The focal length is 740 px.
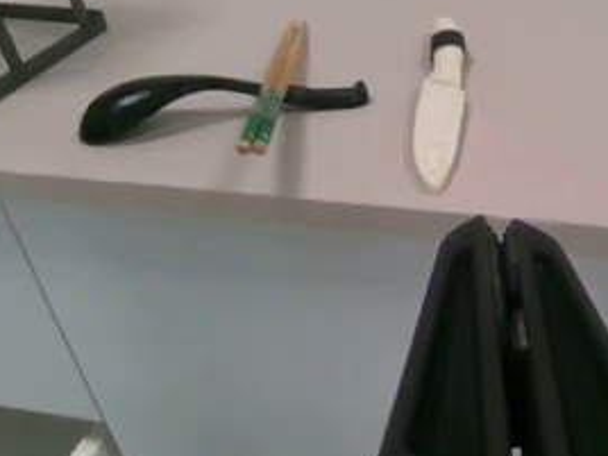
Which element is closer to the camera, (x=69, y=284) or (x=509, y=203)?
(x=509, y=203)

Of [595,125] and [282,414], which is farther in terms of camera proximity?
[282,414]

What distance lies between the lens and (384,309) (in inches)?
17.76

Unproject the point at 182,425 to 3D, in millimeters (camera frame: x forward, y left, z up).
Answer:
(593, 91, -153)

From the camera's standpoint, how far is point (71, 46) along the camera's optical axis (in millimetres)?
564

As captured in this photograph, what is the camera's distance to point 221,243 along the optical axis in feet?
1.482

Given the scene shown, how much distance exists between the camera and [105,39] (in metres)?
0.575

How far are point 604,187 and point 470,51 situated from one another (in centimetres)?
17.5

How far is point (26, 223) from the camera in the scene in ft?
1.611

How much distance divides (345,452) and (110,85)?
0.308m

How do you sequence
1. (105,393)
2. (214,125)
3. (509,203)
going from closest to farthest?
1. (509,203)
2. (214,125)
3. (105,393)

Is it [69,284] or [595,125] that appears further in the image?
[69,284]

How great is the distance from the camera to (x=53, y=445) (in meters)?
0.811

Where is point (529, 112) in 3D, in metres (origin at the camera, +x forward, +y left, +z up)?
(0.420, -0.131, 0.067)

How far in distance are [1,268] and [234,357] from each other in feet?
0.533

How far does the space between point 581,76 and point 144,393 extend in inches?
15.24

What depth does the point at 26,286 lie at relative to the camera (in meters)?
0.539

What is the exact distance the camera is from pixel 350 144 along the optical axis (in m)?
0.417

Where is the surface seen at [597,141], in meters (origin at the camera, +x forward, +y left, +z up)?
(0.389, -0.161, 0.048)

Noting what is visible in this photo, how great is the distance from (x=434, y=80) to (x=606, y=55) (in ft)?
0.421

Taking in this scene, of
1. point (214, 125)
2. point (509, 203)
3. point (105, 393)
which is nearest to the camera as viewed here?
point (509, 203)

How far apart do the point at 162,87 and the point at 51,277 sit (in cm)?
15.5

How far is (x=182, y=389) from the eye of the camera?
56.3 cm
